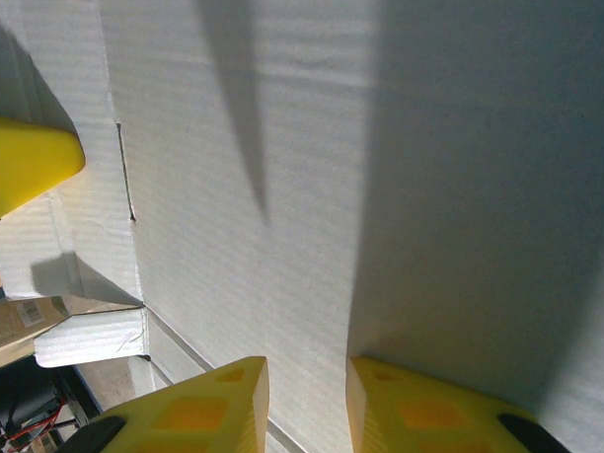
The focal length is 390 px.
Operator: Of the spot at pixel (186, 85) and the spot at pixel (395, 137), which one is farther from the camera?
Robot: The spot at pixel (186, 85).
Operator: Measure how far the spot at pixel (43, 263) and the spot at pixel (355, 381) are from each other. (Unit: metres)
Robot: 0.157 m.
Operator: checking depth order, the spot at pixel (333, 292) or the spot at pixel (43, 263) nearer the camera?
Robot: The spot at pixel (333, 292).
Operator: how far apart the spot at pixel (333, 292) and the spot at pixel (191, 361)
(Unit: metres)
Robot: 0.098 m.
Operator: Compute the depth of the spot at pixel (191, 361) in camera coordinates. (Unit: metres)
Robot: 0.161 m.
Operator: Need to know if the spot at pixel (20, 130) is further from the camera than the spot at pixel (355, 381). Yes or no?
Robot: Yes.
